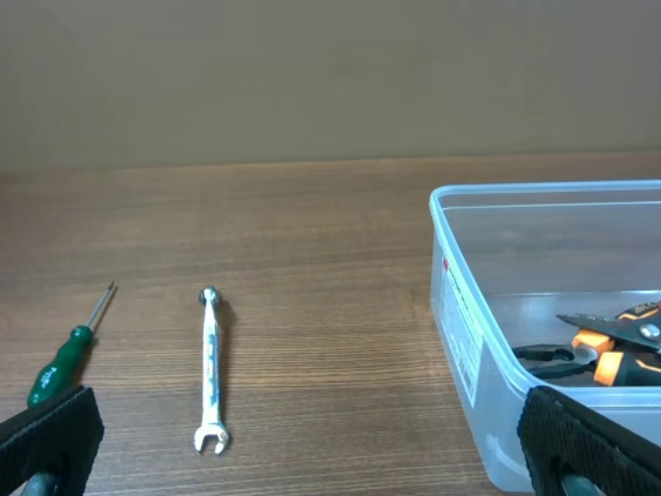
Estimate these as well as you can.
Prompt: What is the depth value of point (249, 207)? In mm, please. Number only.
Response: 508

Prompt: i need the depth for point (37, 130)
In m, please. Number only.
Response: 0.571

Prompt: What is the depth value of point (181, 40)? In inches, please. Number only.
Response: 20.8

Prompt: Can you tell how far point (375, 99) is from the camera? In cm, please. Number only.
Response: 58.1

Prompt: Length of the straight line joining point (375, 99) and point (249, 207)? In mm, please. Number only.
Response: 221

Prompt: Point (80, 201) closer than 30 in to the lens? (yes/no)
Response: Yes.

